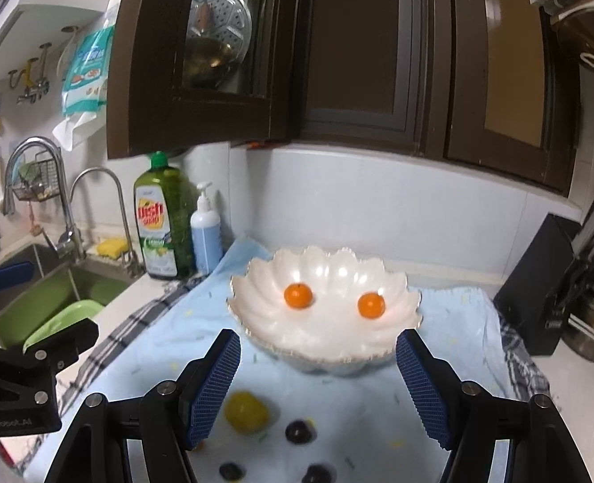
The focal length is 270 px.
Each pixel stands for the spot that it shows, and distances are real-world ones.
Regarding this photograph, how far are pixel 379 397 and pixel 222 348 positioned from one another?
0.27 meters

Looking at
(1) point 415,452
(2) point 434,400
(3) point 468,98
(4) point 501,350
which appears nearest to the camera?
(2) point 434,400

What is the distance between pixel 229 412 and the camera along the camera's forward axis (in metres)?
0.23

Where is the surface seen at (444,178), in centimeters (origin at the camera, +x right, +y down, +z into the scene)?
(25.7, -11.6, 42.6)

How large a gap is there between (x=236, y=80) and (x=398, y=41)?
368 millimetres

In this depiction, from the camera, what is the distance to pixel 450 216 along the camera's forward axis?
450 mm

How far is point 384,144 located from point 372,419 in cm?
51.3

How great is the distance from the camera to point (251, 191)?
1.714ft

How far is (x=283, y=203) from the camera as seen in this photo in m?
0.52

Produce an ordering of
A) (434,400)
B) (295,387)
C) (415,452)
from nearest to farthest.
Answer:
(434,400) < (415,452) < (295,387)

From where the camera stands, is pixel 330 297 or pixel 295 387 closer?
pixel 295 387

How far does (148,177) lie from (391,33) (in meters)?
0.59

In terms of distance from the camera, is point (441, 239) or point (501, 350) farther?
point (441, 239)

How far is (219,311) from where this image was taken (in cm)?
43.4

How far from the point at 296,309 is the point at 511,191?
1.503 ft

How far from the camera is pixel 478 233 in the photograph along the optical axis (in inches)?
17.53

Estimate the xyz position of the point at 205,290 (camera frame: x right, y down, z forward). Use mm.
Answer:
(-170, 88, 481)

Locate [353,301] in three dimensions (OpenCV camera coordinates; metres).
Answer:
(0.097, 0.102, 0.456)

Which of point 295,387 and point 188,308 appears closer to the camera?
point 295,387

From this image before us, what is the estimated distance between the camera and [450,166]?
1.481 ft

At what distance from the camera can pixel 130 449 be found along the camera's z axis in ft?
0.62

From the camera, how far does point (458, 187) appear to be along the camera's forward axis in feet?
1.40

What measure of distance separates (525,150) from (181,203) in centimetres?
70.7
